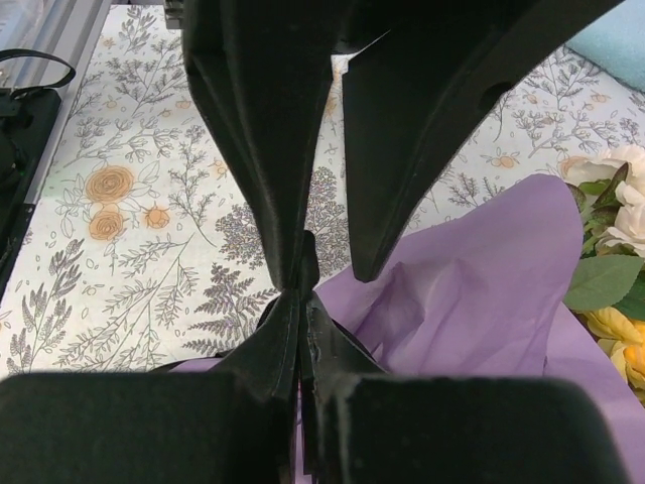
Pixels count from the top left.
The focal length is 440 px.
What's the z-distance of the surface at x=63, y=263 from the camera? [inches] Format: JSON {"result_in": 12.3}
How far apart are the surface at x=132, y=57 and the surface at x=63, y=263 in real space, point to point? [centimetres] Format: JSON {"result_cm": 23.7}
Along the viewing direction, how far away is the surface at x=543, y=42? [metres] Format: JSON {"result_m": 0.090}
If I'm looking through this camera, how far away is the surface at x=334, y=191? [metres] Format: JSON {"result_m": 0.362}
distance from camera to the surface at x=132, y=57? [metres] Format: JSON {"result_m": 0.435}
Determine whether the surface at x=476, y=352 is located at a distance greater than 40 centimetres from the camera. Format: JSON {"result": false}
